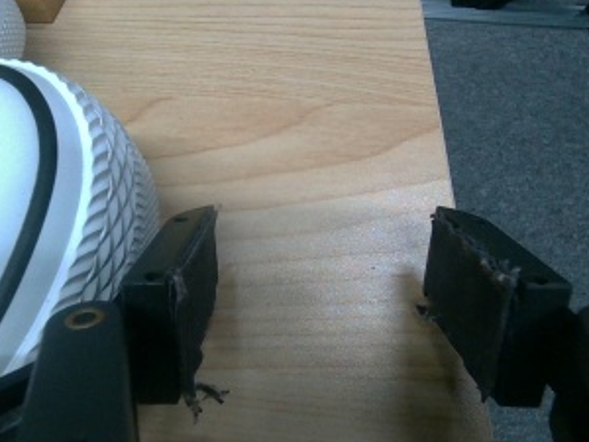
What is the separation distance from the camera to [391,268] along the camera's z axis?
0.113 meters

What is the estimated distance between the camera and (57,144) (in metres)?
0.077

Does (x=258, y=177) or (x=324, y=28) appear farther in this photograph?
(x=324, y=28)

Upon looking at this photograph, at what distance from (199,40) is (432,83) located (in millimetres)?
85

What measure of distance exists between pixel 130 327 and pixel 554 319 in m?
0.065

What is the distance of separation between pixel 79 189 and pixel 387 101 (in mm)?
103

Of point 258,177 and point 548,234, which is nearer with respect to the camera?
point 258,177

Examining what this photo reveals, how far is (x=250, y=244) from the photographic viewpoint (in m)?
0.116

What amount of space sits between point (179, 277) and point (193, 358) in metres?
0.015

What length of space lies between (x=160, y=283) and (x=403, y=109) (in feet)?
0.349

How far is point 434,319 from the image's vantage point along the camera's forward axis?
0.343 feet

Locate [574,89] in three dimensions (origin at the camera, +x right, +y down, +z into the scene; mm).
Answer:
(611, -288, 948)

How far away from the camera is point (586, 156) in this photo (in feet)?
2.807

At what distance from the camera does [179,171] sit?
12.7cm

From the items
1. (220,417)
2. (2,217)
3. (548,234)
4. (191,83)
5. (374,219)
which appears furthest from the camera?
(548,234)

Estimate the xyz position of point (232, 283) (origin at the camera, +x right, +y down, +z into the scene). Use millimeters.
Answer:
(-16, 16, 110)

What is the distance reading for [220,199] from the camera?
0.123 metres

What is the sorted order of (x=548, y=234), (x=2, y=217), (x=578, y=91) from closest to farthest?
(x=2, y=217) < (x=548, y=234) < (x=578, y=91)

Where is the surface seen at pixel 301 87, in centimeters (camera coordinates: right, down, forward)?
(0.2, -4.5, 14.5)

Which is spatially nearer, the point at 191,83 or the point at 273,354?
the point at 273,354

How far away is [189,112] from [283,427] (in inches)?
3.86

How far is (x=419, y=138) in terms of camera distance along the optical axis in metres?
0.135

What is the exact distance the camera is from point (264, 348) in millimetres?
102
